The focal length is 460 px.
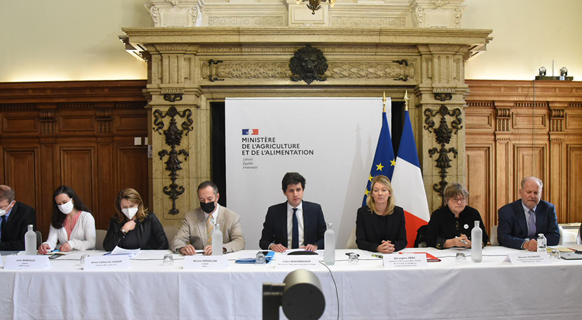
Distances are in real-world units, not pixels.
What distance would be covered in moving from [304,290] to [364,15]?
18.2ft

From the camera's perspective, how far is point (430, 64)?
532cm

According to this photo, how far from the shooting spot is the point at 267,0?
594 cm

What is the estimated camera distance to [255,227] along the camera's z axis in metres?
5.17

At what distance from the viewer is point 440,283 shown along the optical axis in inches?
110

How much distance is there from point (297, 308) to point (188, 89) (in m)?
4.66

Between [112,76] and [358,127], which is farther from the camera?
[112,76]

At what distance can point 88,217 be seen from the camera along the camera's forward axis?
3934mm

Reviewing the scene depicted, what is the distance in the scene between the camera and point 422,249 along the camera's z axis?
354cm

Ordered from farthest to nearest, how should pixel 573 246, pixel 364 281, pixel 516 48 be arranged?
1. pixel 516 48
2. pixel 573 246
3. pixel 364 281

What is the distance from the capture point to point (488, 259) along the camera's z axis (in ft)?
10.0

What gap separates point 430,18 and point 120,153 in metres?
4.34

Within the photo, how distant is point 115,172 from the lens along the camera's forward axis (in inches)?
243

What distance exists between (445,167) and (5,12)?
6007mm

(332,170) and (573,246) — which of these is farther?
(332,170)

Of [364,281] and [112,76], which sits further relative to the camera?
[112,76]

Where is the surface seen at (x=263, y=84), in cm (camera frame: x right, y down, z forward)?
(-31, -86, 534)

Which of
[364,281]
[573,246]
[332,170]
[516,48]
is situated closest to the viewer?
[364,281]

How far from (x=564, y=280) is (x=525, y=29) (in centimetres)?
447

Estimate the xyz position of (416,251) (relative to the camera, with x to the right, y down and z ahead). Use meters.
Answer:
(0.94, 0.68, 3.40)

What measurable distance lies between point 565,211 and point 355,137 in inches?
126

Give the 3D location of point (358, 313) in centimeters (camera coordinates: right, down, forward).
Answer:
(41, 93, 279)

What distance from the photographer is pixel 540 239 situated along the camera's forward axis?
10.5 ft
